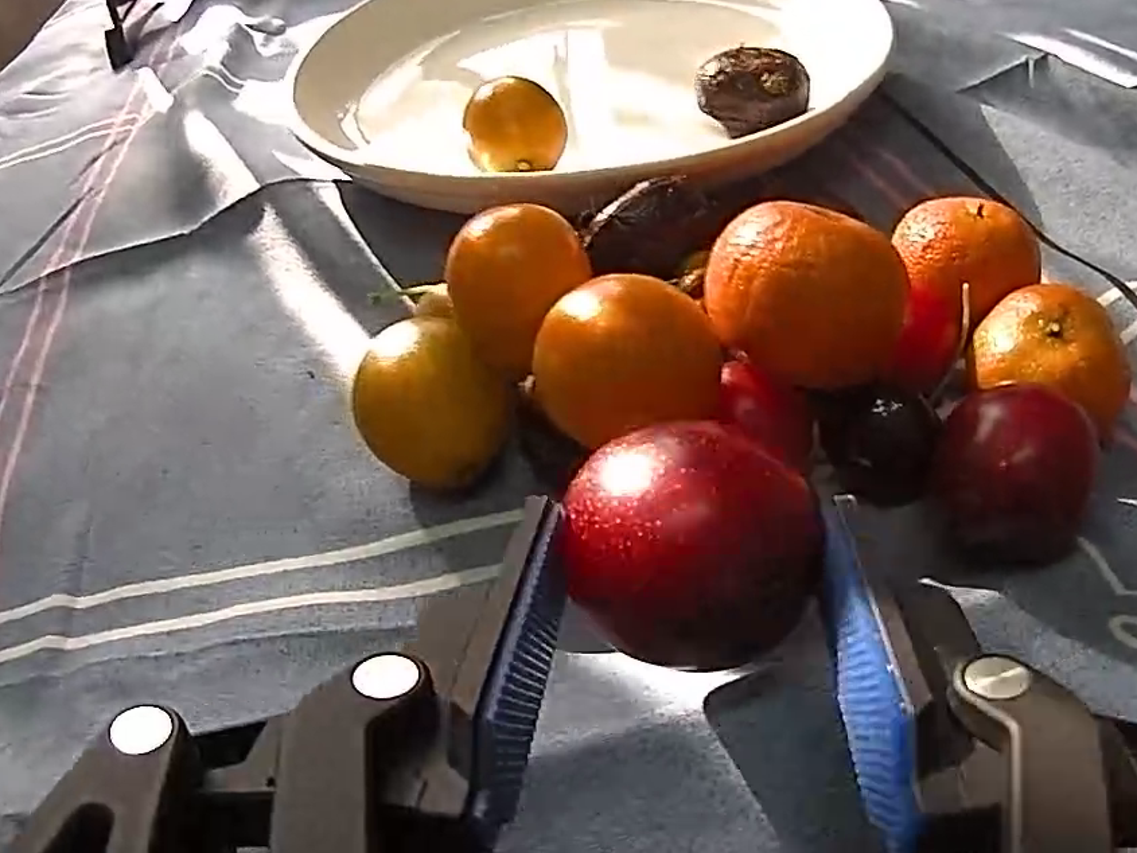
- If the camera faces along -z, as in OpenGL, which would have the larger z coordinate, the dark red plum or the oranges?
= the dark red plum
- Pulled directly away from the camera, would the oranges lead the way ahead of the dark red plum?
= yes
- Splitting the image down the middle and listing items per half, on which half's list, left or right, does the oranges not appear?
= left
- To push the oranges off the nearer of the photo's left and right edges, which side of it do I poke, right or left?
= left
